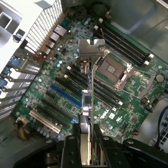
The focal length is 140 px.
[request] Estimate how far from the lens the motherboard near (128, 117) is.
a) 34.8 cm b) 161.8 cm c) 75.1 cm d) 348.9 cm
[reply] a
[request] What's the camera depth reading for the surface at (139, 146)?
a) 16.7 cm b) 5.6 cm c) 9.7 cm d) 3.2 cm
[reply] c
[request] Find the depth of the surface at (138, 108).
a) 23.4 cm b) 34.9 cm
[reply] b
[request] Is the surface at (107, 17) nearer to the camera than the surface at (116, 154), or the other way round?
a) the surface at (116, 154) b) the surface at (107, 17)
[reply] a
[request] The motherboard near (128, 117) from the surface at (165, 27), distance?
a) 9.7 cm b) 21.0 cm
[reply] b
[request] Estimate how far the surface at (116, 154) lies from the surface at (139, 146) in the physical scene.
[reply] 2.4 cm
